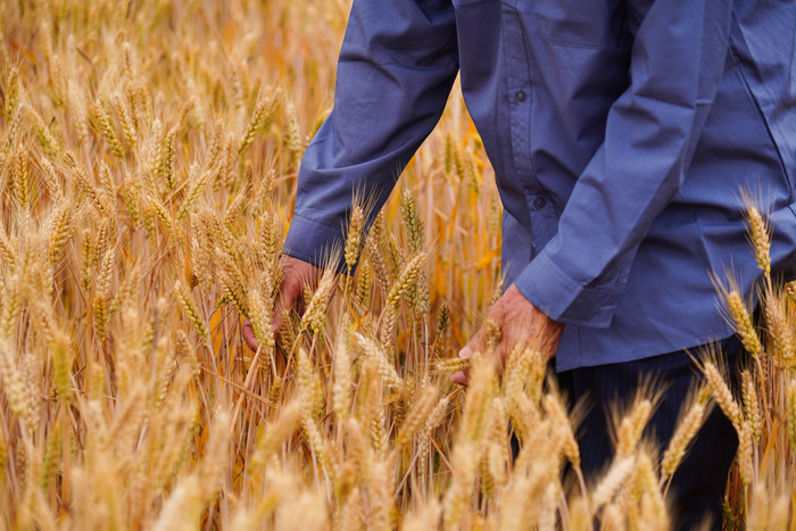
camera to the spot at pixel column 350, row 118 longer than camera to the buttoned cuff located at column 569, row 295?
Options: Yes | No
Yes
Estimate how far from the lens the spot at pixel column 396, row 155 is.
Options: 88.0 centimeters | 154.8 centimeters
154.8 centimeters
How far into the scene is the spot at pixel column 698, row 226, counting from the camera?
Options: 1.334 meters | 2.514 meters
1.334 meters
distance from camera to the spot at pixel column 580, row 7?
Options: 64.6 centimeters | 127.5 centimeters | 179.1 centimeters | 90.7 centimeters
127.5 centimeters
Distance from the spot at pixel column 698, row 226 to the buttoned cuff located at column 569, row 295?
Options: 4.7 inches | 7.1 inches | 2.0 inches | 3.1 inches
7.1 inches
